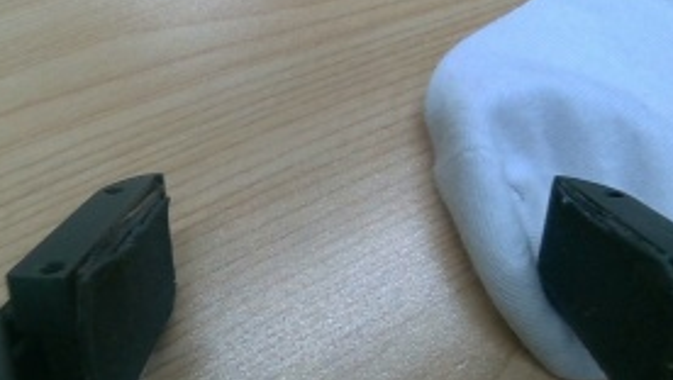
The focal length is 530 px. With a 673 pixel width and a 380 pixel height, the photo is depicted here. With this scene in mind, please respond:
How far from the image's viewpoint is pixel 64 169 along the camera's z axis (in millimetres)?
113

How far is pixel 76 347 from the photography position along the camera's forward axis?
6.2 cm

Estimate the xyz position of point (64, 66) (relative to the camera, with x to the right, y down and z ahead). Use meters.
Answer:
(-0.065, -0.029, 0.127)

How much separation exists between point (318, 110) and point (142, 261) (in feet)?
0.20

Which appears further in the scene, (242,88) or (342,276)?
(242,88)

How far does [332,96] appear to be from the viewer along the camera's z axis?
0.416 feet

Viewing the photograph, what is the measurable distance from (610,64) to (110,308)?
0.389 feet

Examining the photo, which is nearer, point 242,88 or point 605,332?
point 605,332

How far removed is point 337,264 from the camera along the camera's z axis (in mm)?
106

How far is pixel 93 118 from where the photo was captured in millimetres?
120

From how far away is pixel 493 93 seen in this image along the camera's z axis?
0.331ft

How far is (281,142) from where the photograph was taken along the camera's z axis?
0.393 feet

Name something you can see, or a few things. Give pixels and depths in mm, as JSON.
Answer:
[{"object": "sock", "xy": [659, 91], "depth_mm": 123}]

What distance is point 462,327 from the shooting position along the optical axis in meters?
0.10

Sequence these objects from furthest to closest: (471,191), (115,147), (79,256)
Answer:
(115,147)
(471,191)
(79,256)

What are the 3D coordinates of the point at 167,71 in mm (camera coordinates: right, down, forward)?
(-41, -28, 128)

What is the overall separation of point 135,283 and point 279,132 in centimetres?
5.5

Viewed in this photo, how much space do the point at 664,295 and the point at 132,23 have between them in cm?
12.8
